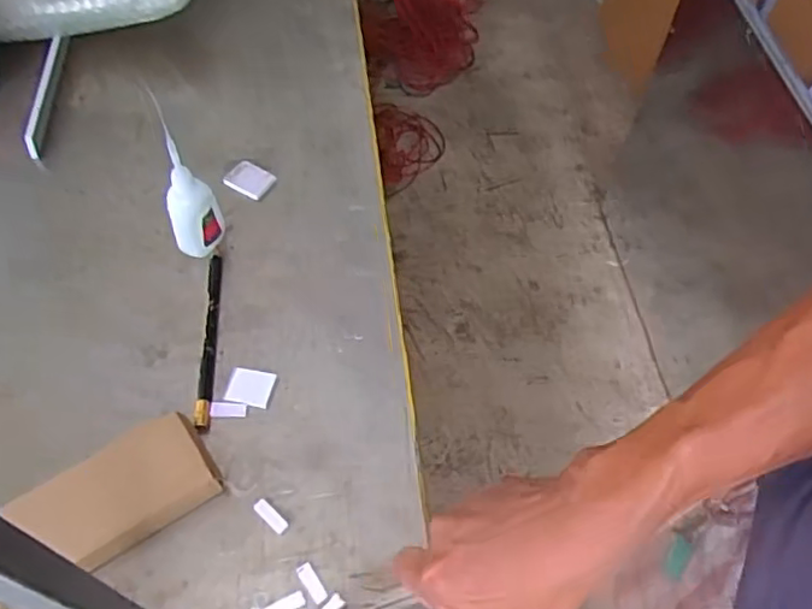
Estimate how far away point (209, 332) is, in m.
0.533
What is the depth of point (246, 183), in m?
0.620
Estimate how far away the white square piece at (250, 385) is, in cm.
52.2
